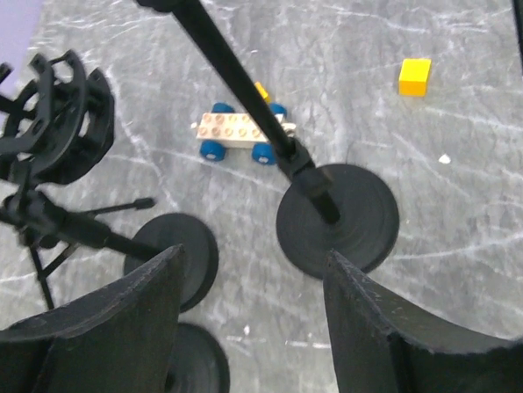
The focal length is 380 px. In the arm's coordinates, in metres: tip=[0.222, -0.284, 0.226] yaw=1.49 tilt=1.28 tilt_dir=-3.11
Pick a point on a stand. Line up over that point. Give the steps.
Stand: pixel (339, 214)
Going straight down, the gripper lands at: (345, 317)
Error right in the image ≈ 0.004 m
Error up in the image ≈ 0.089 m
Image right, in the arm's axes = (cos(yaw), sin(yaw)) = (cos(1.49), sin(1.49)) = (0.081, 0.997)
Image up, in the arm's axes = (-sin(yaw), cos(yaw)) = (-0.997, 0.081)
Move = error right × image right + error up × image up = 0.004 × (0.081, 0.997) + 0.089 × (-0.997, 0.081) = (-0.088, 0.011) m
Target = tip + move = (0.222, -0.284) + (-0.088, 0.011) = (0.134, -0.273) m
Length of the move = √((-0.088)² + 0.011²) = 0.089 m
Lined up already (within 0.02 m)? 0.089 ≥ 0.02, so no
